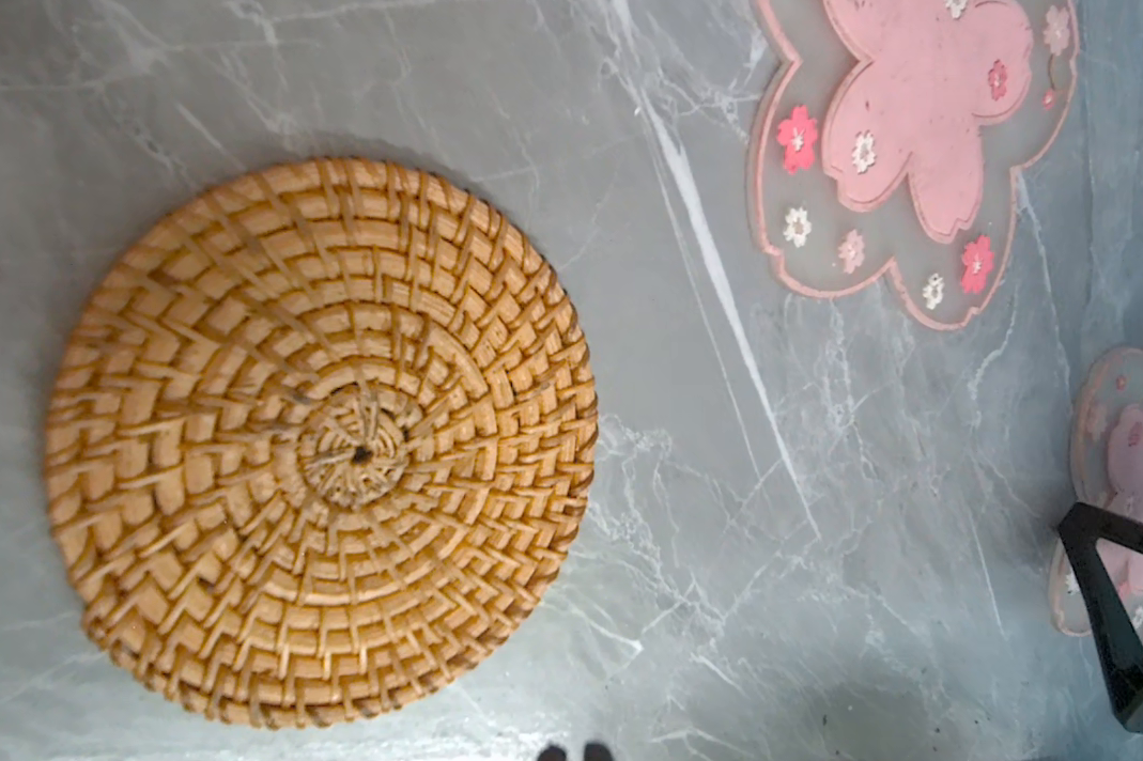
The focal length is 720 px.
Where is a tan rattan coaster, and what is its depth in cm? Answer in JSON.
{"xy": [319, 426], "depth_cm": 13.9}
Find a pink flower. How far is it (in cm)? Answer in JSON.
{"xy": [797, 133], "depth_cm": 19.3}
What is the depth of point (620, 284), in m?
0.175
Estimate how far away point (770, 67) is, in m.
0.189
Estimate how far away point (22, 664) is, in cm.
12.5
